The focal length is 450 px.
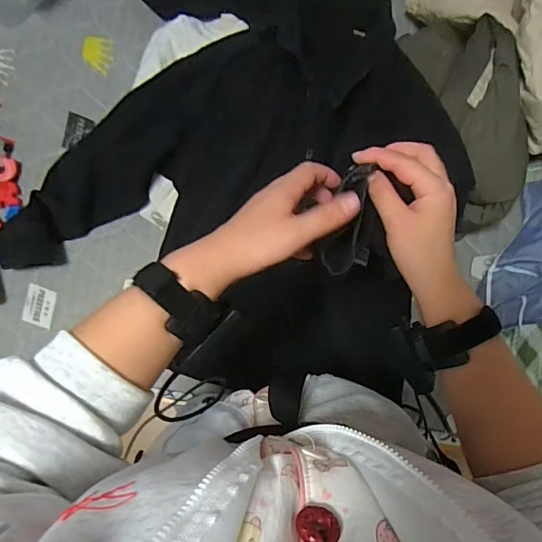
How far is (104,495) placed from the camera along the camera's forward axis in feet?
0.67

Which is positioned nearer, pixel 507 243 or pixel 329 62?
pixel 329 62

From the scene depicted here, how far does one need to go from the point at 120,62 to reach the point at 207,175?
27.8 centimetres

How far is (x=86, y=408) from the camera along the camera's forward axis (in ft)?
0.92

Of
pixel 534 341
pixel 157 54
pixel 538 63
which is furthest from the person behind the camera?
pixel 157 54

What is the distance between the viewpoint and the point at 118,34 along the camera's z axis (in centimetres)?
91.7

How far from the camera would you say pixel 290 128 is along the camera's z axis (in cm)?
74.8

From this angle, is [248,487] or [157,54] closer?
[248,487]

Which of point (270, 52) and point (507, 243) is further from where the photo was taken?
point (507, 243)

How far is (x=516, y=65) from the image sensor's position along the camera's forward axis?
664mm

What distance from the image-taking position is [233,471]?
0.21 m

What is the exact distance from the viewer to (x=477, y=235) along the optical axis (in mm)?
844

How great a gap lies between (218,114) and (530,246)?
613mm

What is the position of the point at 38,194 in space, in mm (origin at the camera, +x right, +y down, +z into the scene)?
(-367, -111, 797)

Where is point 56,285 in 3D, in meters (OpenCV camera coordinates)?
(-0.374, 0.039, 0.851)

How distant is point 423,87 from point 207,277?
19.96 inches

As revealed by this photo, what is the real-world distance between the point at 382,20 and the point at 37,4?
63.1cm

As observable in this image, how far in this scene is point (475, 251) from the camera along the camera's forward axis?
2.743 ft

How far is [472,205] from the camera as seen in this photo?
714 mm

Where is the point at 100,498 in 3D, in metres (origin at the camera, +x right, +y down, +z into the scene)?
(-0.076, 0.106, 0.200)

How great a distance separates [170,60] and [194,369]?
541 millimetres

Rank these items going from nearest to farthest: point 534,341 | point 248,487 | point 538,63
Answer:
1. point 248,487
2. point 538,63
3. point 534,341

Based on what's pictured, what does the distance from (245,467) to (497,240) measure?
790 millimetres
